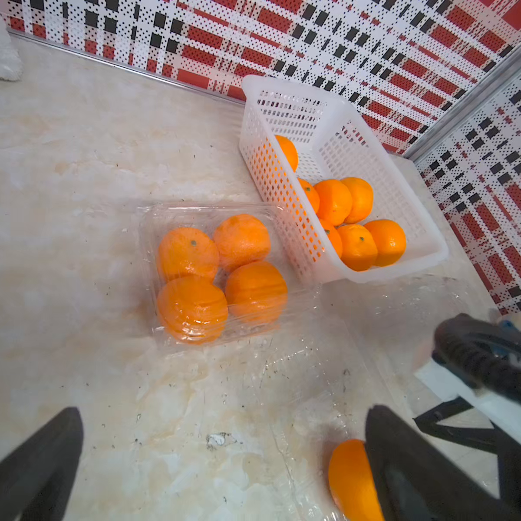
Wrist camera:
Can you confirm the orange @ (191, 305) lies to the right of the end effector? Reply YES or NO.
NO.
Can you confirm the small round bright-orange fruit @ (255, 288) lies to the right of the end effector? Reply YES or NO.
YES.
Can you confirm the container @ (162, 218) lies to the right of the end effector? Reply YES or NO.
NO.
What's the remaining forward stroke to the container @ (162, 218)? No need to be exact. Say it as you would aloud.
Thirty-one centimetres.
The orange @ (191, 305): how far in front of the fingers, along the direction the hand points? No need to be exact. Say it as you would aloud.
Sixteen centimetres.
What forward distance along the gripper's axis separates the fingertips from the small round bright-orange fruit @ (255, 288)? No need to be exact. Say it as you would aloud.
Twenty-two centimetres.
